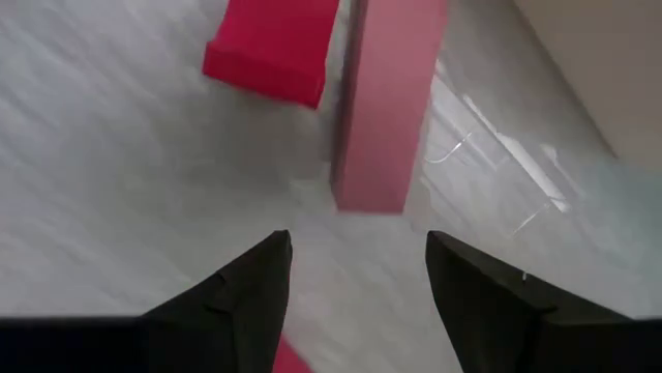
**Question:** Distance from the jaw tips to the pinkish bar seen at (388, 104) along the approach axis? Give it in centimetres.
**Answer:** 1.1 cm ahead.

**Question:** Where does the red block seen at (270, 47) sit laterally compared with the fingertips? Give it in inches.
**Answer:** Looks like 1.0 in to the left.

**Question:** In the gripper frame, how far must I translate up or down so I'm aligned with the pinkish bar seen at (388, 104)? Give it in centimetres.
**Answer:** Go 4.3 cm up.

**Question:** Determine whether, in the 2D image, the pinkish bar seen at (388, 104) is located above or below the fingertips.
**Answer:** In the 2D image, the pinkish bar seen at (388, 104) is above the fingertips.

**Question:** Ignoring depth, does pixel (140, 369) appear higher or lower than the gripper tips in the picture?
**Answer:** Pixel (140, 369) is lower in the picture.

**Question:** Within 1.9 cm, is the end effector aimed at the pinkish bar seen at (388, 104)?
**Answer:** nope

